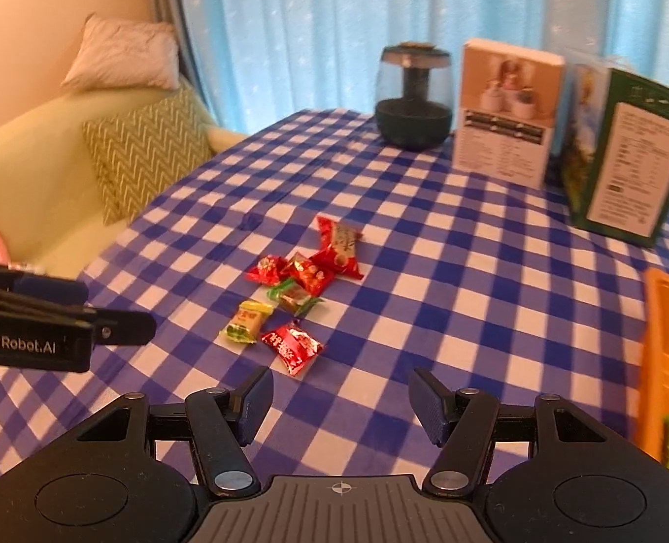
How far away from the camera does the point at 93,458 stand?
54mm

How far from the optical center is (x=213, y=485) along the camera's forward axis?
54 mm

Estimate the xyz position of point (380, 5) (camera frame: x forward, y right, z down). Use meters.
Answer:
(0.701, 0.105, -0.627)

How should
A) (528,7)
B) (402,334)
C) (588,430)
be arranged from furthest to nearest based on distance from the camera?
(528,7)
(402,334)
(588,430)

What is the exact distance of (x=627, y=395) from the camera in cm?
21.5

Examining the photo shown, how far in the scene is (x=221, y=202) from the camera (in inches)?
17.69

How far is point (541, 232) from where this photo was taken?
1.218ft

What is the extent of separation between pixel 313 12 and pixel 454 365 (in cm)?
95.0

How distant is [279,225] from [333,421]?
235 millimetres

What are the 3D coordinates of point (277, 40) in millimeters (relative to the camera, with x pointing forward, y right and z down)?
(959, -175, -706)

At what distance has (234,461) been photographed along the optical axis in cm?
6.2

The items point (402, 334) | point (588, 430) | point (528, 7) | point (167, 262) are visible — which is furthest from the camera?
point (528, 7)

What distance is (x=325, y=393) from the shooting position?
0.819 feet

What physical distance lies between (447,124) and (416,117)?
5.5cm

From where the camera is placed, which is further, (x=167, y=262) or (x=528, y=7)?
(x=528, y=7)

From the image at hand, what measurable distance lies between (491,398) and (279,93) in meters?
1.196

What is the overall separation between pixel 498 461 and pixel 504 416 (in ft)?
0.501

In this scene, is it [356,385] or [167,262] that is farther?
[167,262]

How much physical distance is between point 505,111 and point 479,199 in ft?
0.415

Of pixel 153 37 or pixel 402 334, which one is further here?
pixel 153 37

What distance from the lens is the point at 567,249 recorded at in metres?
0.346

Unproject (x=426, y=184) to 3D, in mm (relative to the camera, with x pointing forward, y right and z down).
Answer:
(463, 120, -114)

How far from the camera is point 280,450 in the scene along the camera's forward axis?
8.62 inches
